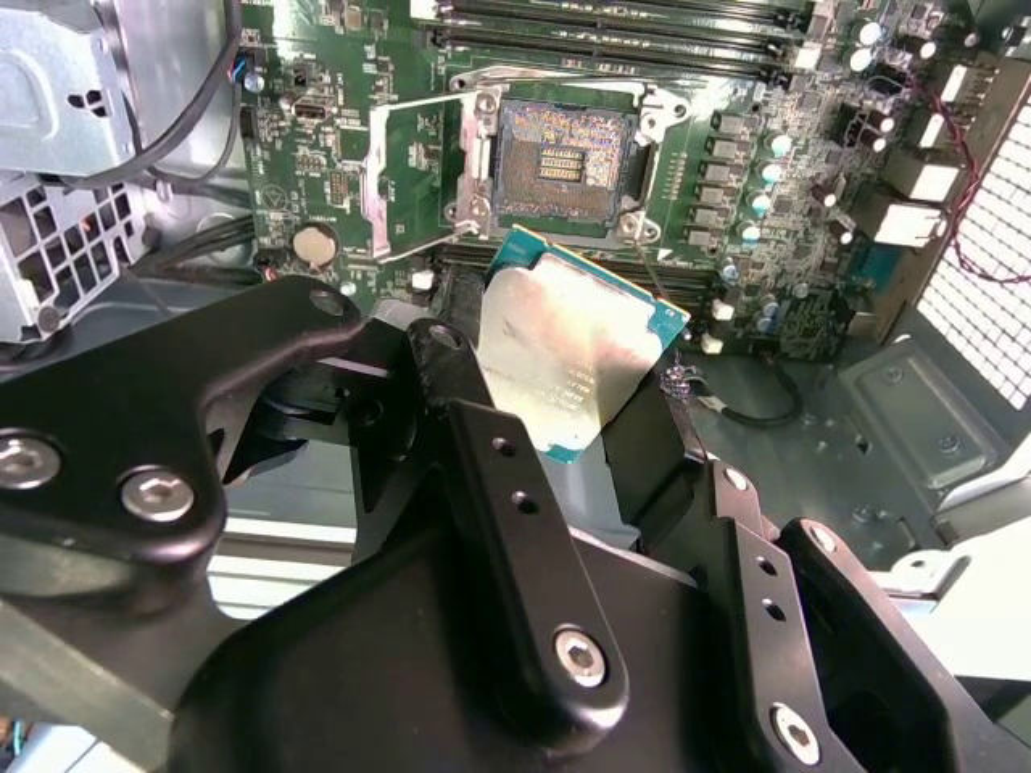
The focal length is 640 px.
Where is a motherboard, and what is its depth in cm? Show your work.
Pixel: (746, 157)
Edges: (250, 180), (956, 180)
Span in the image = 956 - 250 = 706 px
True span ~ 30.5 cm
Distance = focal length * true span / span in the image = 640 * 30.5 / 706 = 27.6 cm
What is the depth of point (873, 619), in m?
0.094
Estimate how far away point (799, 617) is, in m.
0.086
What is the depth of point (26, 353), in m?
0.267
